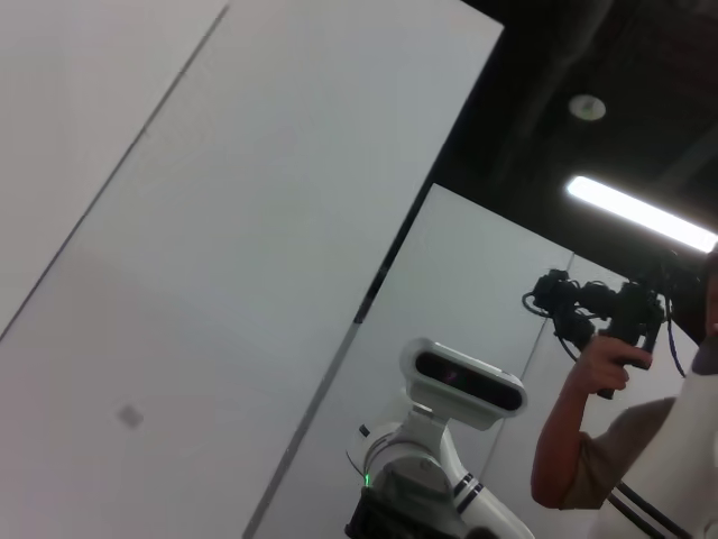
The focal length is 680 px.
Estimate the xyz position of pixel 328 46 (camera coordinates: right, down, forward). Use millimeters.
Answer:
(-36, -354, 1074)

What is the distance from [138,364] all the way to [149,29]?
18.50 inches

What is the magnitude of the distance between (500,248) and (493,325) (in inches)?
7.48

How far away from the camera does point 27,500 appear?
83.6 cm

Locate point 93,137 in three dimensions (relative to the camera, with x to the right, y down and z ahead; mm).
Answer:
(-344, -181, 921)

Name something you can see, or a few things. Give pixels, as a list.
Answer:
- person (628, 450)

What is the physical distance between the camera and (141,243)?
944mm

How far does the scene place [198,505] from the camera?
0.875 meters

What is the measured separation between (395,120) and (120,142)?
1.328 feet

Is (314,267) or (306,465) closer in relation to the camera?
(314,267)

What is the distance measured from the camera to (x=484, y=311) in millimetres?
1605

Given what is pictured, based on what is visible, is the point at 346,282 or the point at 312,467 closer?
the point at 346,282

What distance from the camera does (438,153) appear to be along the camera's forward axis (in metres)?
1.055

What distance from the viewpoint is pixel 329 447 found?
1.480 m

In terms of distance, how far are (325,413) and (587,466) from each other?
2.002ft

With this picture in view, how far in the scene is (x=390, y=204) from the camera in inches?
40.22

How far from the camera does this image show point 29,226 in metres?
0.877

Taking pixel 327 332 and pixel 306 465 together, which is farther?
pixel 306 465
